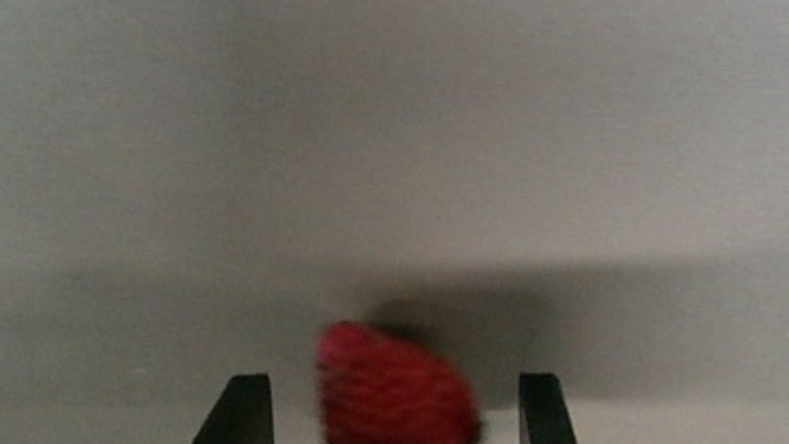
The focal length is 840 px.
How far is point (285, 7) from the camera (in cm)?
14.2
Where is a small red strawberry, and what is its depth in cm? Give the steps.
Position in the image: (397, 410)
Endpoints: (321, 421), (476, 408)
Apparent size = sqrt((476 - 321)**2 + (421 - 408)**2) = 156 px
Real size ~ 2.9 cm
Distance from the camera = focal length * real size / apparent size = 840 * 2.9 / 156 = 15.6 cm
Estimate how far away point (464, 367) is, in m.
0.170
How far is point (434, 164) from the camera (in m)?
0.153
